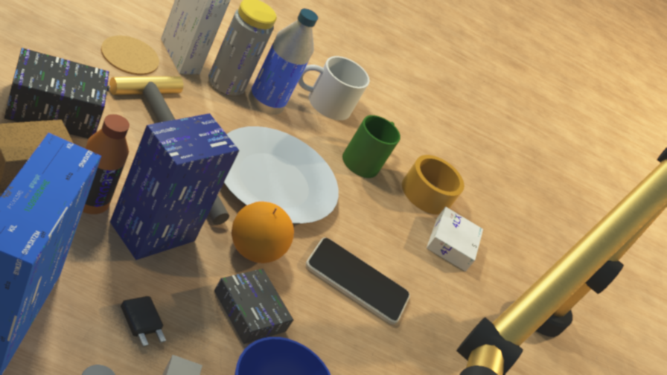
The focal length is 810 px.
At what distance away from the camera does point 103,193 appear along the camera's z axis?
1004 mm

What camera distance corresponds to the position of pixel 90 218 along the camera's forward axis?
3.351ft

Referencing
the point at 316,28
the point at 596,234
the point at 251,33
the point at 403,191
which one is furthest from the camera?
the point at 316,28

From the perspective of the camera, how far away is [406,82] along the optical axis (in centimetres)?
160.2

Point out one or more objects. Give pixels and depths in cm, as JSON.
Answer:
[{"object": "mug", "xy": [334, 91], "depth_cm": 136.6}, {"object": "bottle", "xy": [284, 65], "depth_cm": 126.9}, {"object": "box", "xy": [253, 305], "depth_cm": 100.0}, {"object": "charger", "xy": [143, 318], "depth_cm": 93.5}]

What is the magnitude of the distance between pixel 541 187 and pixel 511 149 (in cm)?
10.0

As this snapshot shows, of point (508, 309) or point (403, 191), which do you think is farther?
point (403, 191)

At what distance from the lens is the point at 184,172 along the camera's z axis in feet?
3.020

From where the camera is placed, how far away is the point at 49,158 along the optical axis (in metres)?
0.788

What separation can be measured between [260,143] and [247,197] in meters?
0.132

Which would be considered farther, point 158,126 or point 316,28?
point 316,28

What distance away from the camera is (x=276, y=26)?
60.48 inches

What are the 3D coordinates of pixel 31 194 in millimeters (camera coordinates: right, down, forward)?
(-280, 7, 747)

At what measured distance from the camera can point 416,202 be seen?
1328mm

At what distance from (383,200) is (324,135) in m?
0.154

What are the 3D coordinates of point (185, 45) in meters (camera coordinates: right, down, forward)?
(-0.235, -0.225, 1.281)

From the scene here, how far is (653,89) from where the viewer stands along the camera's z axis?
2131 mm

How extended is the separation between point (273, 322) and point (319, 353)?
0.263 feet
